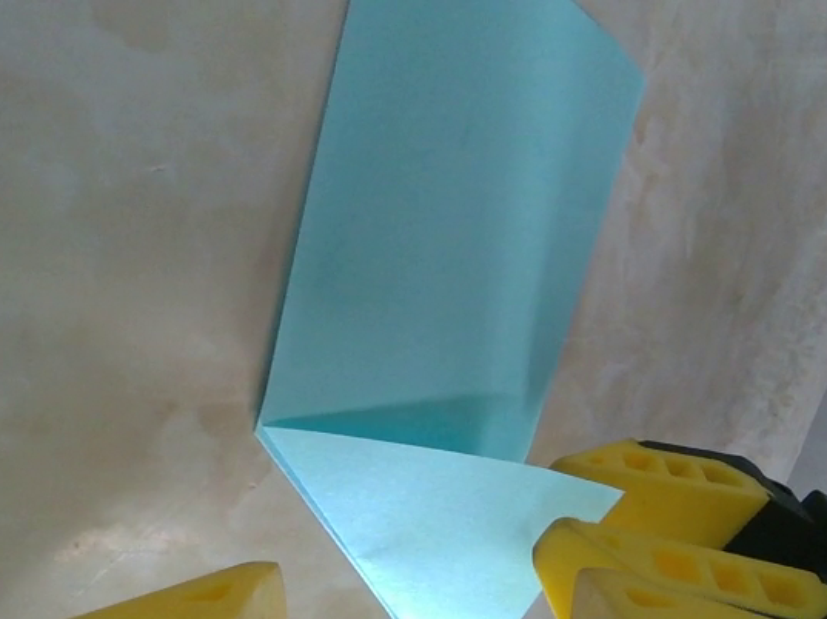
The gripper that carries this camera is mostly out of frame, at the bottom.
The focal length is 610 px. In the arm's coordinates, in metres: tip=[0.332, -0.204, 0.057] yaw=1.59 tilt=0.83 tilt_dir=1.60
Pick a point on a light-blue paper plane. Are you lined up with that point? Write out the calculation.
Light-blue paper plane: pixel (476, 127)
Spot straight below the gripper: (271, 485)
Error right in the image ≈ 0.057 m
Error up in the image ≈ 0.064 m
Image right, in the arm's axes = (cos(yaw), sin(yaw)) = (cos(1.59), sin(1.59)) = (-0.019, 1.000)
Image up, in the arm's axes = (-sin(yaw), cos(yaw)) = (-1.000, -0.019)
Move = error right × image right + error up × image up = 0.057 × (-0.019, 1.000) + 0.064 × (-1.000, -0.019) = (-0.065, 0.056) m
New position = tip + move = (0.332, -0.204) + (-0.065, 0.056) = (0.267, -0.148) m
Length of the move = √((-0.065)² + 0.056²) = 0.086 m
Lined up (within 0.02 m)? 0.086 ≥ 0.02, so no
